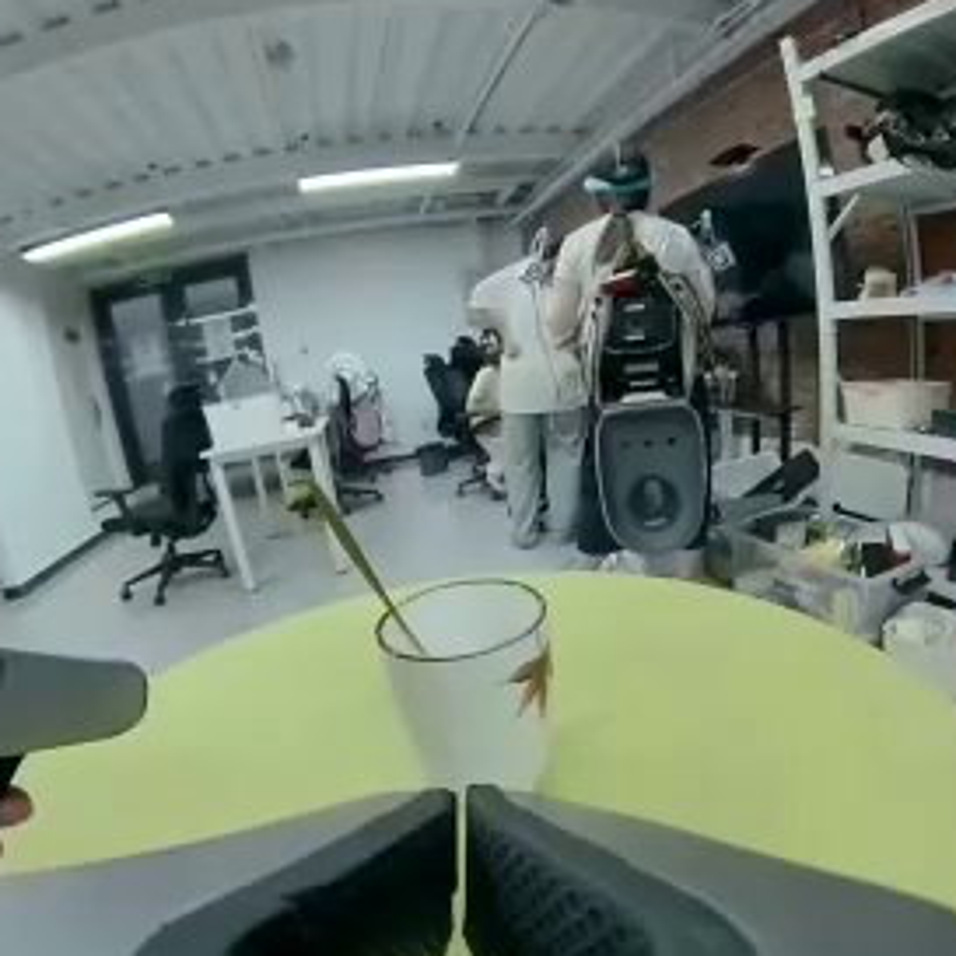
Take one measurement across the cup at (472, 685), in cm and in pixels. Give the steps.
True size ≈ 7.1 cm
Edge pixels: (393, 695), (546, 677)
Apparent size = √((546 − 393)² + (695 − 677)²) = 154 px
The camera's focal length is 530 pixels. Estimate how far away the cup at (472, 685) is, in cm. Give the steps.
Depth = focal length × true size / apparent size = 530 × 7.1 / 154 = 24.4 cm
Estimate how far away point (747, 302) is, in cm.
242.7
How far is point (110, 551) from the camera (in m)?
4.69
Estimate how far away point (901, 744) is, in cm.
24.2
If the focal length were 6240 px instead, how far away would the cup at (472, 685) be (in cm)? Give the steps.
Depth = focal length × true size / apparent size = 6240 × 7.1 / 154 = 287.7 cm
